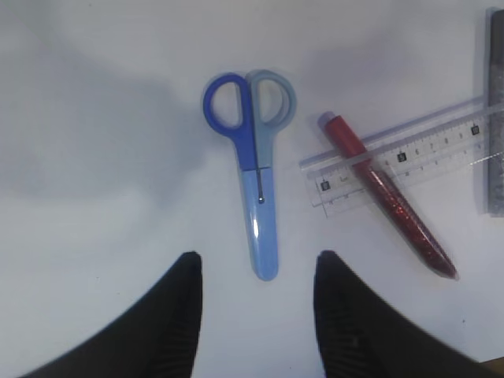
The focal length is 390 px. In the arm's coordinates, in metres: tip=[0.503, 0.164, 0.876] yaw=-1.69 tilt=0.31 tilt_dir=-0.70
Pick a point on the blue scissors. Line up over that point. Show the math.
Blue scissors: pixel (257, 169)
Where the gripper would land: (224, 208)
Error right in the image ~ 0.018 m
Error up in the image ~ 0.023 m
Image right, in the arm's axes = (cos(yaw), sin(yaw)) = (cos(-1.69), sin(-1.69)) = (-0.119, -0.993)
Image up, in the arm's axes = (-sin(yaw), cos(yaw)) = (0.993, -0.119)
Move = error right * image right + error up * image up = 0.018 * (-0.119, -0.993) + 0.023 * (0.993, -0.119) = (0.021, -0.021) m
Target = tip + move = (0.503, 0.164) + (0.021, -0.021) = (0.524, 0.143) m
Length of the move = sqrt(0.021**2 + (-0.021)**2) = 0.030 m
Lined up before the move (within 0.02 m)? 0.030 >= 0.02, so no
